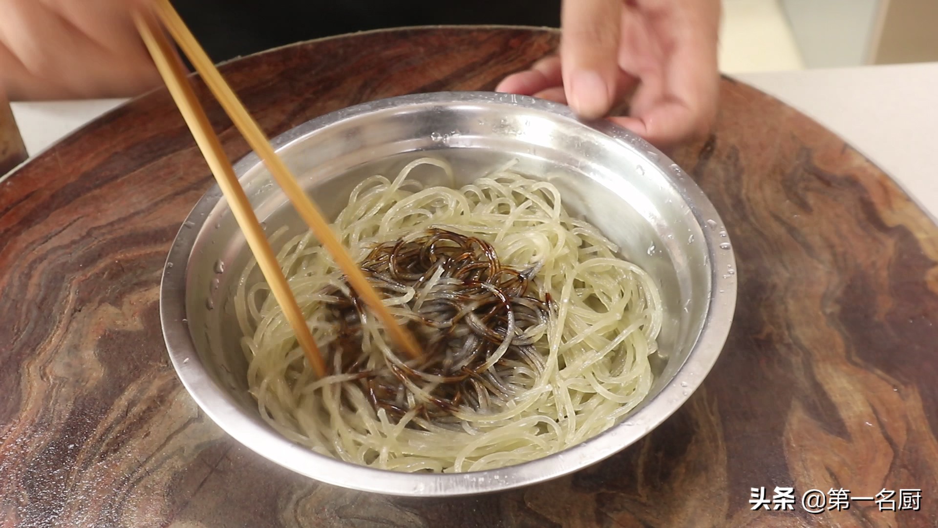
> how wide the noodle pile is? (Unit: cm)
18.7 centimetres
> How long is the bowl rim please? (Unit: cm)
20.6 centimetres
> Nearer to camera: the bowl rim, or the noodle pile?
the bowl rim
